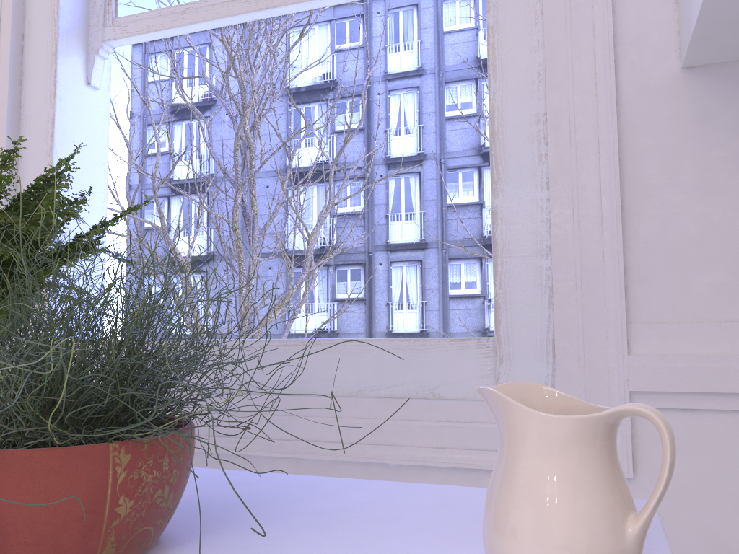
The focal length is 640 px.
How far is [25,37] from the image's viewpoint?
157 cm

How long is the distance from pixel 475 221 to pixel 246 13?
3.21m

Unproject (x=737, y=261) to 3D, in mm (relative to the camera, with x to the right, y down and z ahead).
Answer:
(563, -24, 980)

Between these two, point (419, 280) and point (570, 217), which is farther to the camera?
point (419, 280)

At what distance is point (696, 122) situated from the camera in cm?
102

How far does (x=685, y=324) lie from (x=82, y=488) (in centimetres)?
87

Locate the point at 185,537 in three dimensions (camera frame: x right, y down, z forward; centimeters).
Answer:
(-18, 25, 61)

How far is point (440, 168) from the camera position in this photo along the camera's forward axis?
15.2 ft

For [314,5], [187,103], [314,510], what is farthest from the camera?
[187,103]

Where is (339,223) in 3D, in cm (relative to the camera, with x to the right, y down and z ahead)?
(-23, -41, 486)

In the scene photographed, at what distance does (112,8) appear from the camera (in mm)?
1619

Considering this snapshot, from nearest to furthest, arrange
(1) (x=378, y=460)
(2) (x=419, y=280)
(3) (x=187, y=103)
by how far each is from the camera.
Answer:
(1) (x=378, y=460), (3) (x=187, y=103), (2) (x=419, y=280)

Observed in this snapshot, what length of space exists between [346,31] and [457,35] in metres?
0.89

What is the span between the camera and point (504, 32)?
3.83 ft

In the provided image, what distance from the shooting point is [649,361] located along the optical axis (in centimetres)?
99

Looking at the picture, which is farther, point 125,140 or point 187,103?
point 187,103

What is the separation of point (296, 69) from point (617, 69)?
4.35m

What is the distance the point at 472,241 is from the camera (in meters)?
4.51

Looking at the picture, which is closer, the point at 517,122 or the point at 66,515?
the point at 66,515

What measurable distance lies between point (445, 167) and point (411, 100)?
59cm

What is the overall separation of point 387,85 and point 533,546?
15.4 ft

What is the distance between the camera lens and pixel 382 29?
4875 millimetres

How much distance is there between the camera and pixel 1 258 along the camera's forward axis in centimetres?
83
